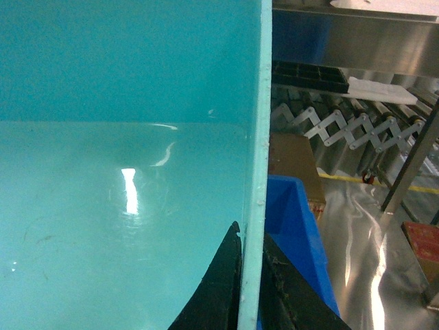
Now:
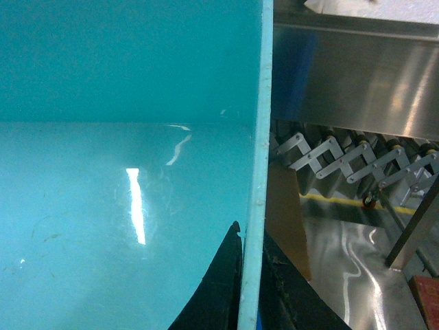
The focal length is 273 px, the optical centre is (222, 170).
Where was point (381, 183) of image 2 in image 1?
[378, 148]
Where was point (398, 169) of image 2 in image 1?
[391, 136]
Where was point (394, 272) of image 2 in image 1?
[388, 215]
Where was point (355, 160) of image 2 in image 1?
[356, 130]
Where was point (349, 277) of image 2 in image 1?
[353, 218]
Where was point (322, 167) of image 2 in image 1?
[329, 136]
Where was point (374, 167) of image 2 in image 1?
[371, 135]
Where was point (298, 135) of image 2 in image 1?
[310, 108]
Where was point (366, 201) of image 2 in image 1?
[365, 178]
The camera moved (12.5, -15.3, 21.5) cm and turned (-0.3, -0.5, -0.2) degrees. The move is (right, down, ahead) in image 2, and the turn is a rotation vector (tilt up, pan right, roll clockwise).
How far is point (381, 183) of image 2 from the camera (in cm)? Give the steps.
Match in image 1: (378, 148)
Lens distortion: small
With the camera's turn undone = (378, 148) rotated by (0.3, 0.5, 0.2) degrees = (381, 147)
Disparity in y = 147 - 183 = -36 px
Pixels from centre = 147 - 170 = -23 px
Depth = (focal length × move down - pixels from centre × move ahead) / disparity = (273 × (-15.3) - (-23) × 21.5) / (-36) = (-4176.9 - (-494.5)) / (-36) = -3682.4 / (-36) = 102.3 cm
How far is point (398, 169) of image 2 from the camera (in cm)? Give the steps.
Match in image 1: (391, 136)
Lens distortion: small
With the camera's turn undone = (391, 136) rotated by (0.3, 0.5, 0.2) degrees = (395, 135)
Disparity in y = 135 - 169 = -34 px
Pixels from centre = 135 - 170 = -35 px
Depth = (focal length × move down - pixels from centre × move ahead) / disparity = (273 × (-15.3) - (-35) × 21.5) / (-34) = (-4176.9 - (-752.5)) / (-34) = -3424.4 / (-34) = 100.7 cm
